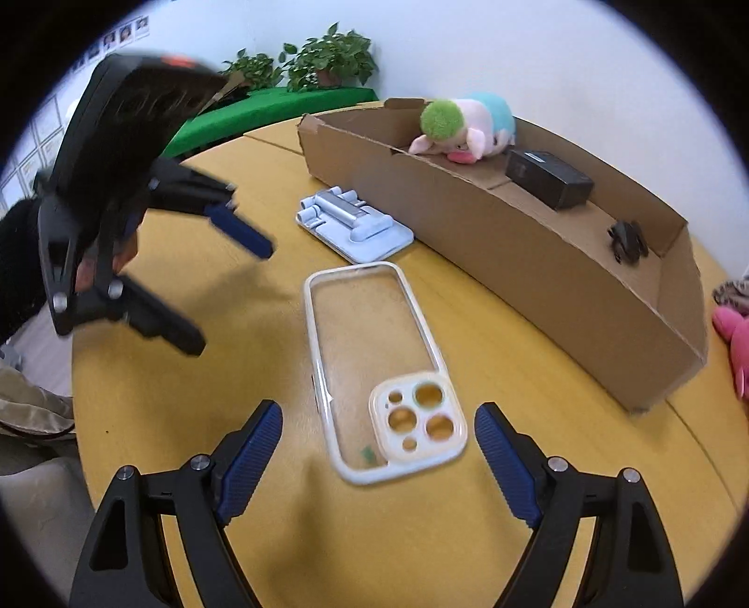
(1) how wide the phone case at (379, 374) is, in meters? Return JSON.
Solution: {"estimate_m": 0.080}
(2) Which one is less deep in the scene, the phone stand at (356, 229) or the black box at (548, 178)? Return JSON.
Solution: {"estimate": "phone stand"}
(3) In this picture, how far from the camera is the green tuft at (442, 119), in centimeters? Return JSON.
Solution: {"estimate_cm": 28.8}
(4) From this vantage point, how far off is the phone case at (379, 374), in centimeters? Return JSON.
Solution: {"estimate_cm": 17.1}
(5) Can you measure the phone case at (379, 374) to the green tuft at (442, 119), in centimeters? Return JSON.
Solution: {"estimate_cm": 32.1}
